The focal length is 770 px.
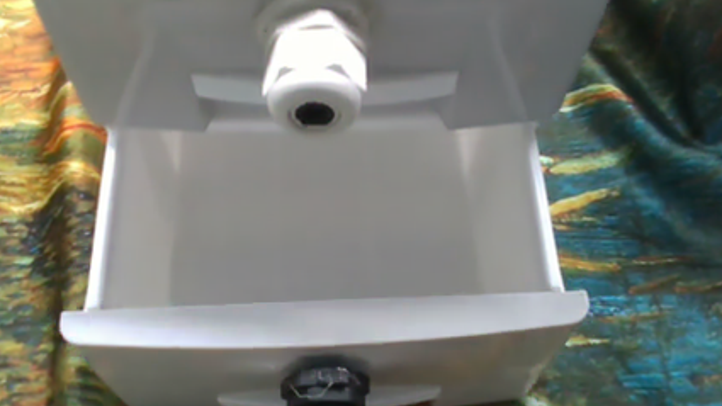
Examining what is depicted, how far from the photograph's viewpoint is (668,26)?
1.202 feet

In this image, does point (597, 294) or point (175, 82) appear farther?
point (597, 294)

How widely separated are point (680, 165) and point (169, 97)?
23.8 cm

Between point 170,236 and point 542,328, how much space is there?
7.78 inches

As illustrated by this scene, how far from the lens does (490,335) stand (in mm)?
206

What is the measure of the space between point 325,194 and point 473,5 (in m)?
0.162

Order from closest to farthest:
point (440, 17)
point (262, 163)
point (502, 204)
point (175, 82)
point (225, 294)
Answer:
point (440, 17) → point (175, 82) → point (502, 204) → point (225, 294) → point (262, 163)

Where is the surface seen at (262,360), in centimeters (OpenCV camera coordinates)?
(-2.7, 4.4, 21.0)

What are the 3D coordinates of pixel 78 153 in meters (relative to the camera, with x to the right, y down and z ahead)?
(-0.135, -0.024, 0.365)

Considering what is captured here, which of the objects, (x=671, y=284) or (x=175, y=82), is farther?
(x=671, y=284)

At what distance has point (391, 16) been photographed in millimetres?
225

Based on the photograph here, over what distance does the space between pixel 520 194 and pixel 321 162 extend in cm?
12.0

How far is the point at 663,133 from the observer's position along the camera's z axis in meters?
0.374

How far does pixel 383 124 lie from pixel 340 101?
7.3 centimetres

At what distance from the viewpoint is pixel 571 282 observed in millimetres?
352

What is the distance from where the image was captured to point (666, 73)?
0.377m

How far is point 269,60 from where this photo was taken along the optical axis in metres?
0.212

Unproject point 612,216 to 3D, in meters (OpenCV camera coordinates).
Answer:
(0.119, 0.007, 0.370)

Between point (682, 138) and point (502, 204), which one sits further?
point (682, 138)

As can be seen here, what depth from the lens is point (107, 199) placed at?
278 mm

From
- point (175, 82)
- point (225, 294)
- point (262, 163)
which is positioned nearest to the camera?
point (175, 82)

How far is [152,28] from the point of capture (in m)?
0.230

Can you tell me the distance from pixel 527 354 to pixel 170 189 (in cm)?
18.7
